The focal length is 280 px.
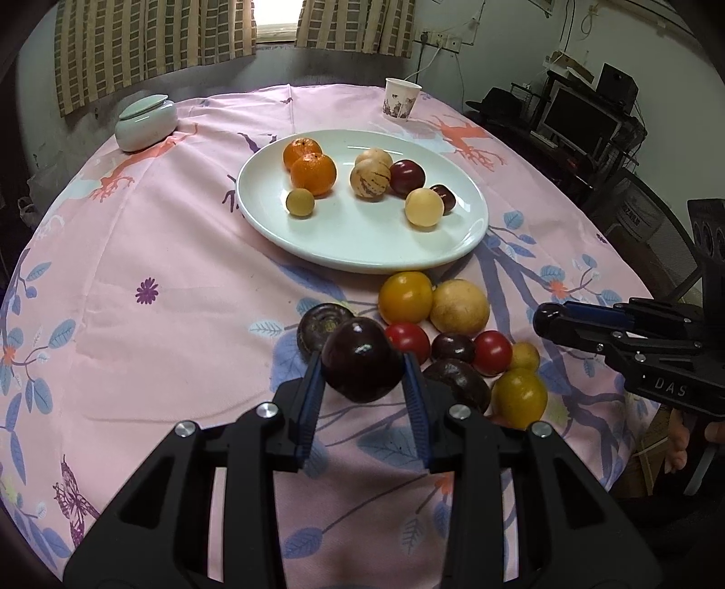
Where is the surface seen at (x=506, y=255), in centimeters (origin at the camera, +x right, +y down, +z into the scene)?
(15.4, -3.5, 26.9)

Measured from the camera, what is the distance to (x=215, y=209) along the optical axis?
251mm

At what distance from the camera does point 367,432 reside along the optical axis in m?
0.147

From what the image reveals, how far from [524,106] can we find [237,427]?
1685 mm

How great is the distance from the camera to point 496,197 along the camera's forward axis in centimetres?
33.4

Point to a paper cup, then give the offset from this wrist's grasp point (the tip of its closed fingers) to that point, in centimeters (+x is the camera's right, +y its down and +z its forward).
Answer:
[401, 99], offset (7.4, -39.3, 31.0)

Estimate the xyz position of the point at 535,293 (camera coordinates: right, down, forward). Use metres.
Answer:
(0.171, 0.005, 0.238)

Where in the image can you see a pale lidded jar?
(145, 122)

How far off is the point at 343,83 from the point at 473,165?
37.27 inches

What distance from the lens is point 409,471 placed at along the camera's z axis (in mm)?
132

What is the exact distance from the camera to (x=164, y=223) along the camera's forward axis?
9.14 inches

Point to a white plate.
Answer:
(362, 256)

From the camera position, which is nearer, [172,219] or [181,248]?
[181,248]

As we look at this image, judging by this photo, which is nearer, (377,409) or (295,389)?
(295,389)

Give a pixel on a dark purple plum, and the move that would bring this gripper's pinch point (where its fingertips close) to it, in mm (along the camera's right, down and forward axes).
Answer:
(360, 376), offset (-1, -1, -28)

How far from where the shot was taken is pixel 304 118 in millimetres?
438

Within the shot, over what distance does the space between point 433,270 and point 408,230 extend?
4.8 centimetres

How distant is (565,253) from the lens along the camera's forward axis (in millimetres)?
282

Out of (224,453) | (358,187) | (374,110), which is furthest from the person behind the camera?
(374,110)

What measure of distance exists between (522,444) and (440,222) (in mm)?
241

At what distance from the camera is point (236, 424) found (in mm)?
68
